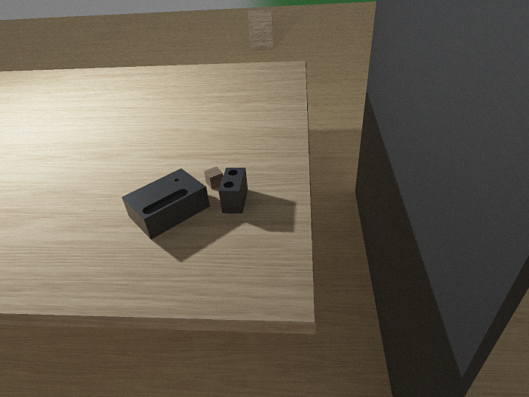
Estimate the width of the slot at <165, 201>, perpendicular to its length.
2.4 centimeters

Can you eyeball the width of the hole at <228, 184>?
2.0 centimeters

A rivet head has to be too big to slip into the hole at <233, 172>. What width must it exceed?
2.0 centimeters

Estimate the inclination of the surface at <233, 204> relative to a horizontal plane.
90°

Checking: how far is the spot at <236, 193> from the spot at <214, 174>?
11.0 centimeters

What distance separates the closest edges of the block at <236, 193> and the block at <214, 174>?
2.1 centimeters

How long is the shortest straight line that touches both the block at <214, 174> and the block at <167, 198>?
3.5 centimeters

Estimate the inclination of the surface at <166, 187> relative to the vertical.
90°

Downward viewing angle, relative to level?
39°

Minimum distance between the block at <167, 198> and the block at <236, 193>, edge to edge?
2.9 centimeters

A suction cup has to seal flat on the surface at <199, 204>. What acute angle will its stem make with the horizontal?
0°

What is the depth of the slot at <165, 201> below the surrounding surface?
0.9 centimeters

